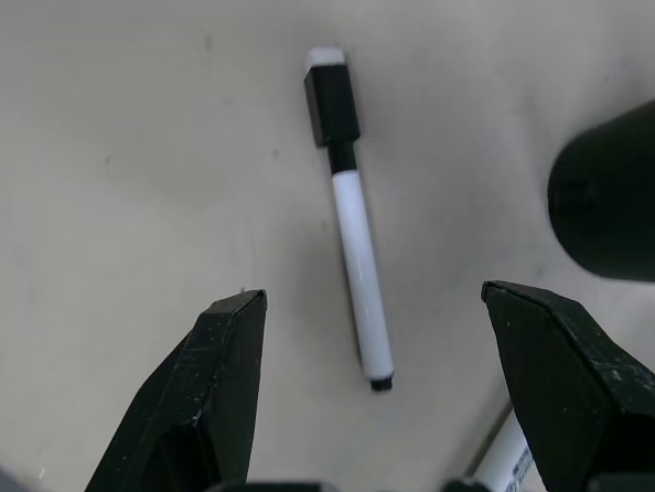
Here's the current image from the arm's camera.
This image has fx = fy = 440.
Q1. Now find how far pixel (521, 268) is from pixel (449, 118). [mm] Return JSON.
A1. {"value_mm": 74}

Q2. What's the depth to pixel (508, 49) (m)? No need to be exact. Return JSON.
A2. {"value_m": 0.19}

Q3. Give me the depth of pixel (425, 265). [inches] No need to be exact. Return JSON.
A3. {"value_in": 7}

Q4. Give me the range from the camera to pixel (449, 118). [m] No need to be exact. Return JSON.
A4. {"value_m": 0.18}

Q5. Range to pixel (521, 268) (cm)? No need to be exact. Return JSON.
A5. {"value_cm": 19}

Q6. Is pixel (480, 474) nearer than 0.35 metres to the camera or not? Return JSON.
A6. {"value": true}

